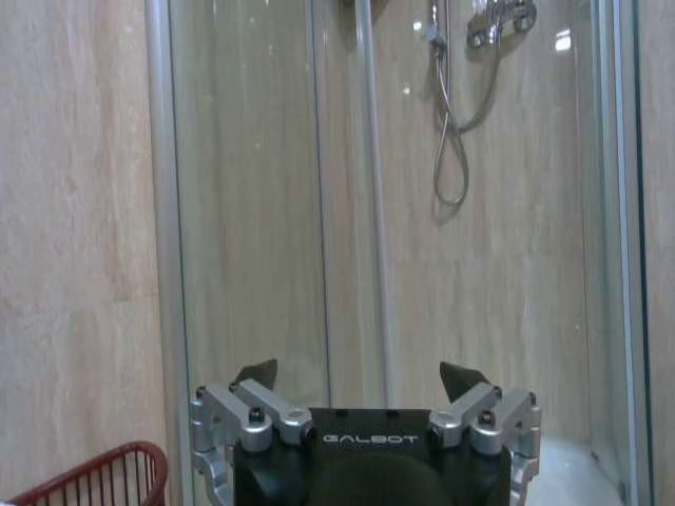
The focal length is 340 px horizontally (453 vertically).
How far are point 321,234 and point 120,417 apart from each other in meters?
0.724

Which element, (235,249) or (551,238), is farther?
(551,238)

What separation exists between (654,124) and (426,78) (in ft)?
2.213

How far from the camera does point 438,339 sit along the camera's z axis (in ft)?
4.057

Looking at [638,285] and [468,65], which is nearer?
[638,285]

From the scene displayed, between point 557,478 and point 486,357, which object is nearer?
point 557,478

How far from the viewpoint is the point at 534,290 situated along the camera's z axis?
3.587 feet

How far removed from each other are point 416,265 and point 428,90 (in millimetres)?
485

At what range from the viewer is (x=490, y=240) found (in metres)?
1.157

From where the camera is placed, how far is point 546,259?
107.8cm

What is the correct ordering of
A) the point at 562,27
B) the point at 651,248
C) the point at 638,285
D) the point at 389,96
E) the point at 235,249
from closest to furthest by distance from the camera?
the point at 638,285
the point at 235,249
the point at 651,248
the point at 562,27
the point at 389,96

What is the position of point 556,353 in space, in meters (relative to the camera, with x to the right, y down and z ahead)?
(0.660, 0.225, 1.063)

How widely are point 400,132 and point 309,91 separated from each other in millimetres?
363

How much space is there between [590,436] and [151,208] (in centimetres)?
125.1

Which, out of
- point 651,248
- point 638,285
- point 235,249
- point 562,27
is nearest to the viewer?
point 638,285

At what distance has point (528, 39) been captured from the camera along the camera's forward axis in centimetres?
111.1

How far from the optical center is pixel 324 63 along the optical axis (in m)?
1.264

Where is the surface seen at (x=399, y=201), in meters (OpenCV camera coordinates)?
(0.212, -0.157, 1.310)

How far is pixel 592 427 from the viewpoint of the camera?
3.284ft

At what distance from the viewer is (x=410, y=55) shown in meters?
1.295

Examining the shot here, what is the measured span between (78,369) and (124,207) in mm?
231

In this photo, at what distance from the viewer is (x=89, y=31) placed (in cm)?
62.0

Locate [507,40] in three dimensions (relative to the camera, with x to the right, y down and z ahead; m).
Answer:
(0.547, -0.541, 1.141)
